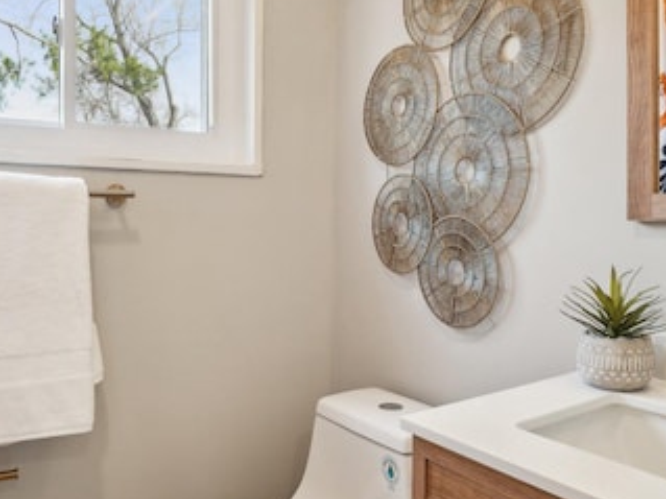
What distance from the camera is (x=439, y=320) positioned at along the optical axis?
1.53 m

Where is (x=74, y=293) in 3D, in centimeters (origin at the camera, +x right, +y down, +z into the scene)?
(-58, 10, 144)

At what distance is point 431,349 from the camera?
61.7 inches

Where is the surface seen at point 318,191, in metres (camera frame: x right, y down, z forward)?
(-0.04, -0.18, 1.90)

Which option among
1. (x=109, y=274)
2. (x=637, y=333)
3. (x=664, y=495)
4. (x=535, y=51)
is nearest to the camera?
(x=664, y=495)

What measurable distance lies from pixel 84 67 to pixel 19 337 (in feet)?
2.32

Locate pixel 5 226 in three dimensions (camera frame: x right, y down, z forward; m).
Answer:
(-0.70, -0.05, 1.36)

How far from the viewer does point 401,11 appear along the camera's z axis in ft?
5.30

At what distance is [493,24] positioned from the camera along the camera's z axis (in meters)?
1.35

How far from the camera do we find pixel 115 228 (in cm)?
159

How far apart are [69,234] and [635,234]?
120 centimetres

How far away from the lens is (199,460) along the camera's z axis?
5.71ft

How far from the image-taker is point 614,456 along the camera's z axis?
3.35ft

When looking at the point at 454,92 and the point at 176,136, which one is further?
the point at 176,136

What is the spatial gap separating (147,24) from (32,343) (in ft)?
2.95

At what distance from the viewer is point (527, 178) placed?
4.24ft

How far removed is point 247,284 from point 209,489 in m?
0.57

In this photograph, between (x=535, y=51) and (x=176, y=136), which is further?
(x=176, y=136)

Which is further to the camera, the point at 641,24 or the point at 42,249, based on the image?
the point at 42,249

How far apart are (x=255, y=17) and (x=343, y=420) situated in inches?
44.1

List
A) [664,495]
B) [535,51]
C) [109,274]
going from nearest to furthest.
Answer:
[664,495] < [535,51] < [109,274]

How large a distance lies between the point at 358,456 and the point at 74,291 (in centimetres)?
76

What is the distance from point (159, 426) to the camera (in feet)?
5.50
